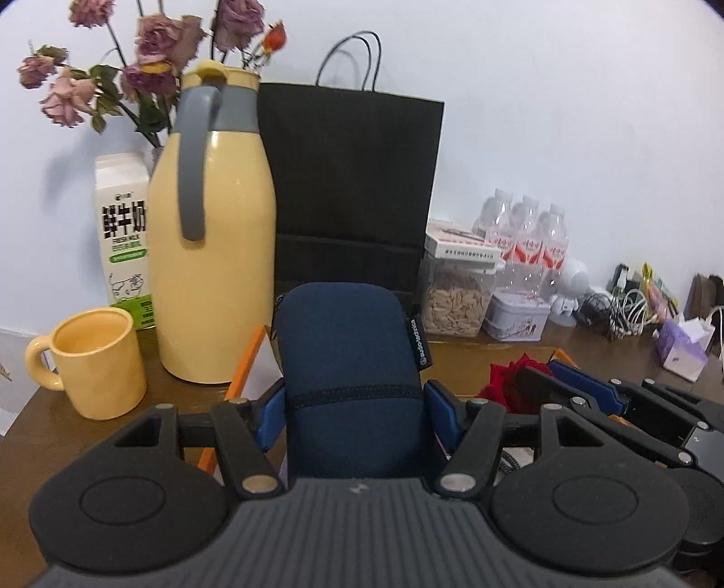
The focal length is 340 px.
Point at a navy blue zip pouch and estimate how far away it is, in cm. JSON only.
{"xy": [349, 362], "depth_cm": 13.4}
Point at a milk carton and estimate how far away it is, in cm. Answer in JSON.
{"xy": [125, 235], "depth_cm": 33.3}
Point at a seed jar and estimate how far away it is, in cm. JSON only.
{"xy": [457, 294], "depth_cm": 46.5}
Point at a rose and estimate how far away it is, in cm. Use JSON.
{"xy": [512, 376], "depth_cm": 18.5}
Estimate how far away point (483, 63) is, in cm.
44.4
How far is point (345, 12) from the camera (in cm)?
38.9
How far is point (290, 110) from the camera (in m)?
0.37
